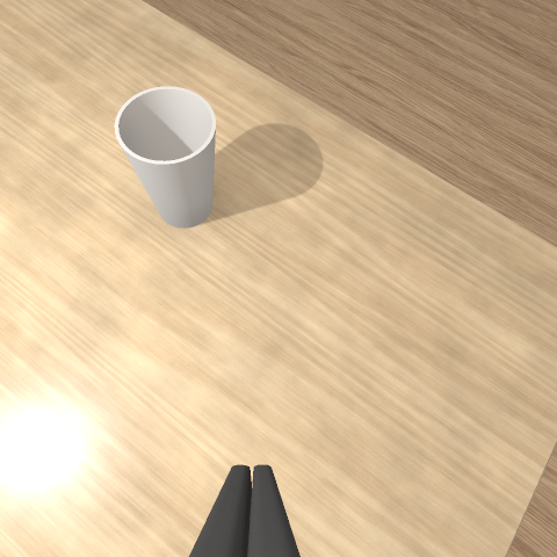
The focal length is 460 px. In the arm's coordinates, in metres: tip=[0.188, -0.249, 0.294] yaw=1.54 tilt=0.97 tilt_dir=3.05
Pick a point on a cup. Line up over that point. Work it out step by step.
Cup: pixel (171, 137)
Where the gripper would land if it went straight down: (252, 478)
Error right in the picture ≈ -0.077 m
Error up in the picture ≈ 0.280 m
Picture right, in the arm's axes = (cos(yaw), sin(yaw)) = (cos(1.54), sin(1.54)) = (0.031, 1.000)
Picture up, in the arm's axes = (-sin(yaw), cos(yaw)) = (-1.000, 0.031)
Move = error right × picture right + error up × picture up = -0.077 × (0.031, 1.000) + 0.280 × (-1.000, 0.031) = (-0.282, -0.068) m
Goal = tip + move = (0.188, -0.249) + (-0.282, -0.068) = (-0.094, -0.317) m
Distance to move = √((-0.282)² + (-0.068)²) = 0.290 m
Lined up already (within 0.02 m)? 0.290 ≥ 0.02, so no
